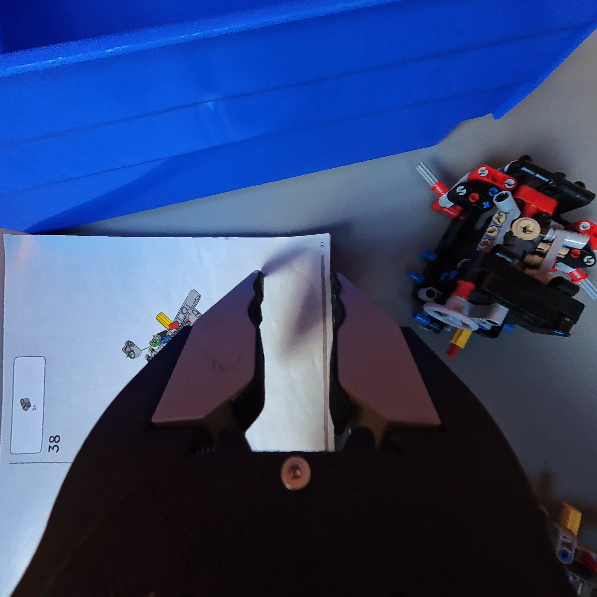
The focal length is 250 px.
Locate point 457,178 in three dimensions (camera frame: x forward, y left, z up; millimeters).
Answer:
(166, -105, 80)

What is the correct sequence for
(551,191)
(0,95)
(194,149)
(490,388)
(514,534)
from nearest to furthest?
(514,534) < (0,95) < (194,149) < (551,191) < (490,388)

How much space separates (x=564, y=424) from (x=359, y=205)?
19.0 cm

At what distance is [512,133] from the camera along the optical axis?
168mm

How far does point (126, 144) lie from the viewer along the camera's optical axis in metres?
0.10

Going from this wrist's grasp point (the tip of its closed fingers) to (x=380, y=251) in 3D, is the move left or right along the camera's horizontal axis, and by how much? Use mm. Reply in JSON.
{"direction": "right", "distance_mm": 53}

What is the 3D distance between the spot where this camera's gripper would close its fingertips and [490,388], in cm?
14.2

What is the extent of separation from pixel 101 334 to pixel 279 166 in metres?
0.15

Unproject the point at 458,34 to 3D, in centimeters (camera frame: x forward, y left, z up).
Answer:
(8.1, -5.2, 8.6)

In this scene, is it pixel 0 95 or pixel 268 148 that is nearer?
pixel 0 95

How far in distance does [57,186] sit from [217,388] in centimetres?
12.1

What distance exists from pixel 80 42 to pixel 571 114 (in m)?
0.27

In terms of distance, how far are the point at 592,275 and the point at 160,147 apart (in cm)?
26.1

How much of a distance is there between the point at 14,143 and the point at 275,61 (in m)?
0.09

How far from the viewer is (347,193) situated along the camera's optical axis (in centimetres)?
16.4

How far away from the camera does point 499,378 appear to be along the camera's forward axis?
15.9 cm

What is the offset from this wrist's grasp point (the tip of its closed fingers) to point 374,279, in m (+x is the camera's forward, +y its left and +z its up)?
(0.009, -0.049, -0.002)

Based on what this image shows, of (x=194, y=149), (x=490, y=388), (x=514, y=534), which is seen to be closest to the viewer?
(x=514, y=534)

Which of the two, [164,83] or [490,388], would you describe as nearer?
[164,83]

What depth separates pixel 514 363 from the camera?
0.525 feet

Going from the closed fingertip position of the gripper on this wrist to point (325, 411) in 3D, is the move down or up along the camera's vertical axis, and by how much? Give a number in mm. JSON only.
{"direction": "down", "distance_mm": 83}

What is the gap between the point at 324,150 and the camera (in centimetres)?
13.8

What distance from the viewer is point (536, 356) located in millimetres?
161

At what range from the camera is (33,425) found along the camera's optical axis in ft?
0.48

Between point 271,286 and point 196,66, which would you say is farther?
point 271,286

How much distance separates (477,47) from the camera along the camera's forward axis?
8.9 cm

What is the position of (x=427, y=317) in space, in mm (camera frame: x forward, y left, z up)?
(140, -72, -11)
